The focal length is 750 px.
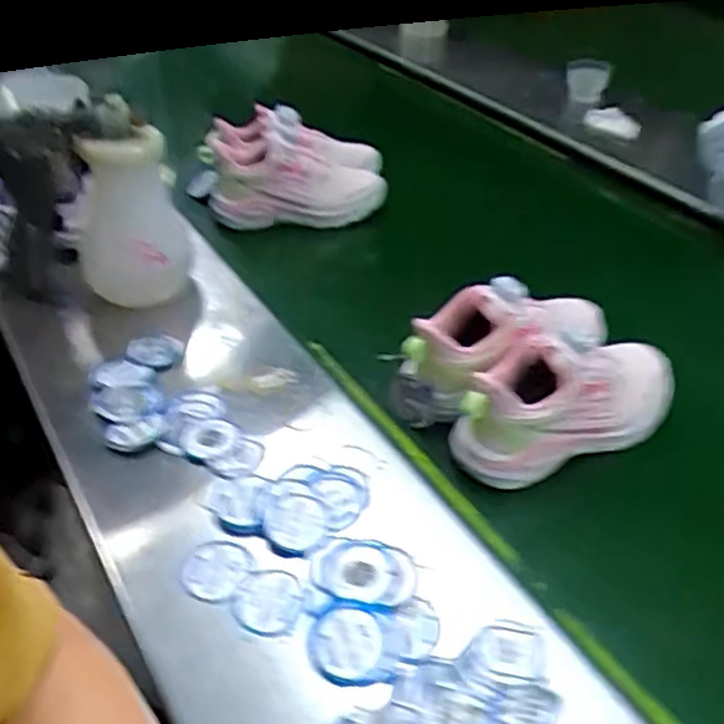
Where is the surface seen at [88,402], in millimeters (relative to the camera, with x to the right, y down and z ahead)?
(-230, 34, 630)

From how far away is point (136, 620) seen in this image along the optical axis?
1.622 ft

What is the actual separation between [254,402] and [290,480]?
10.5 cm

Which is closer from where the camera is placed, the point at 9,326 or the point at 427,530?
the point at 427,530

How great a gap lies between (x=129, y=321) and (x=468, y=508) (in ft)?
1.192

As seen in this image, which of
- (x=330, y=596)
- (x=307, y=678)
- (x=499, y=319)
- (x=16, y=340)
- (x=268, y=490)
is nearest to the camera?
(x=307, y=678)

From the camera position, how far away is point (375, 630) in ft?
1.588

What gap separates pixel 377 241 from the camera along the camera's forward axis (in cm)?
85.5

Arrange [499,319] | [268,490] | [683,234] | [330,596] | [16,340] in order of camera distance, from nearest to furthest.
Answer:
[330,596] → [268,490] → [499,319] → [16,340] → [683,234]

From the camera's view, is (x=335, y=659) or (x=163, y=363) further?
(x=163, y=363)

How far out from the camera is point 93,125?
25.53 inches

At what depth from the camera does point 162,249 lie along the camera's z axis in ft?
2.327

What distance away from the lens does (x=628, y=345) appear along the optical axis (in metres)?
0.671

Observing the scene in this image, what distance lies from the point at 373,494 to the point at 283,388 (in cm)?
14.2

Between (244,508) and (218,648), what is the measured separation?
106mm

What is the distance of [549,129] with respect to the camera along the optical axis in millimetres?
1014

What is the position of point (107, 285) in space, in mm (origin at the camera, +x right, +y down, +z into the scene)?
(-247, -74, 727)

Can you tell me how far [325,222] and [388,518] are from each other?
0.416 metres

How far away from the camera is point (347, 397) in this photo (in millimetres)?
661

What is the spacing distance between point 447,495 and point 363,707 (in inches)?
7.18

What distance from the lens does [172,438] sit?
604 millimetres

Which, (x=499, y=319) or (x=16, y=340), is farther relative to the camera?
(x=16, y=340)

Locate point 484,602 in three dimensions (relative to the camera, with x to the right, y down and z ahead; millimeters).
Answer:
(84, 164, 511)
